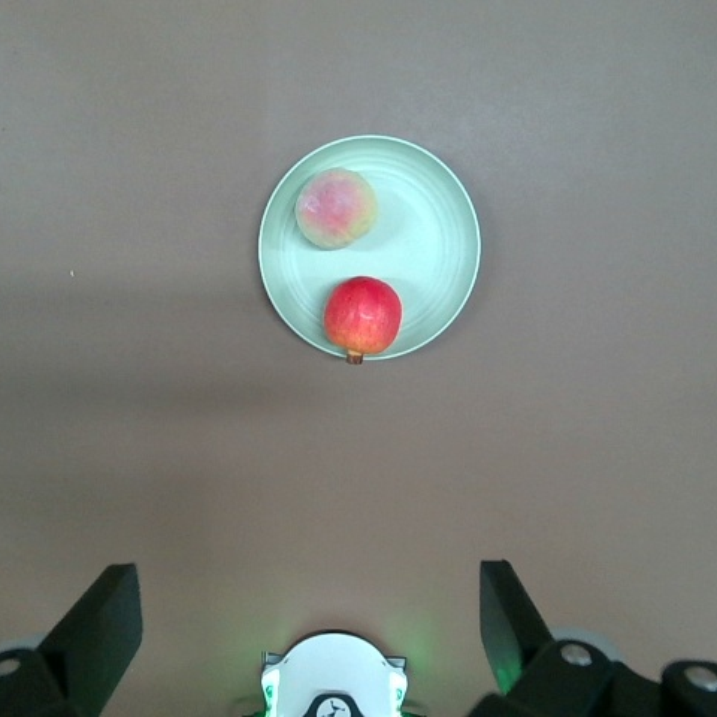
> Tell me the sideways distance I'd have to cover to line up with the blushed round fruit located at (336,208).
0.3cm right.
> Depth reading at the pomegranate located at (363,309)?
Roughly 55.1cm from the viewpoint.
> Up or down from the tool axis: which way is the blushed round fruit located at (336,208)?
It's up.
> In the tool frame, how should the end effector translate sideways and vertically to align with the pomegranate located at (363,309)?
Move the gripper 2.9cm right and 6.3cm up.
